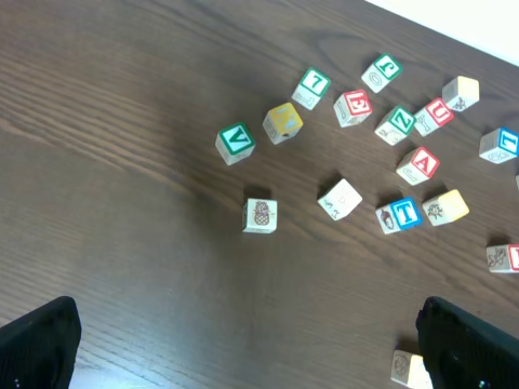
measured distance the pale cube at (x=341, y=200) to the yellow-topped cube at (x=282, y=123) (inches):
4
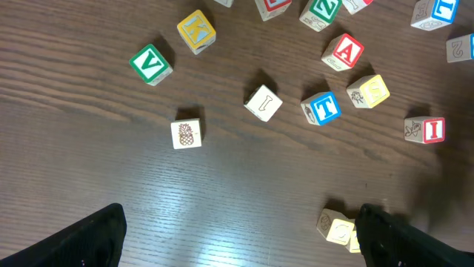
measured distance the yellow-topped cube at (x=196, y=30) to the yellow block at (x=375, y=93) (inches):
8
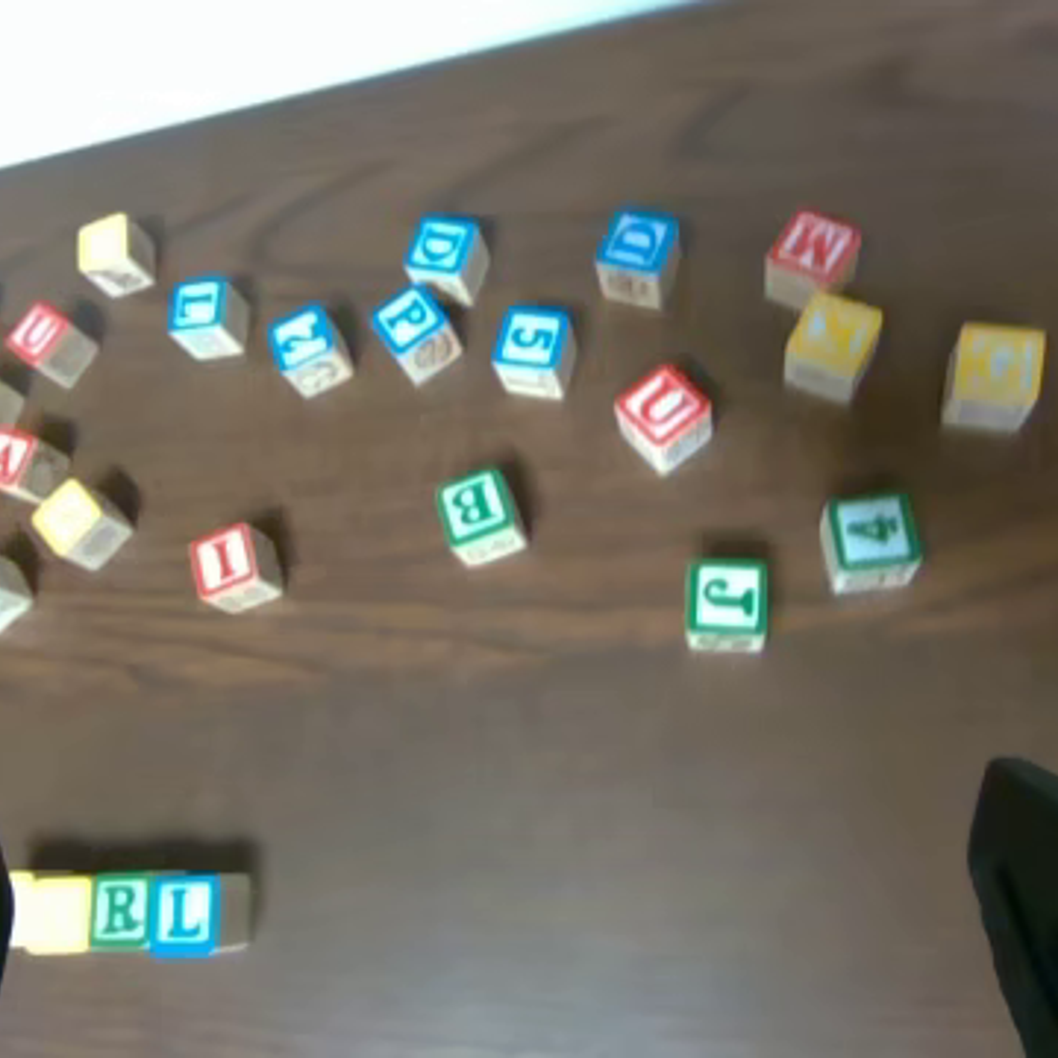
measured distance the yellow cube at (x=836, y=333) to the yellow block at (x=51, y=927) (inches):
16
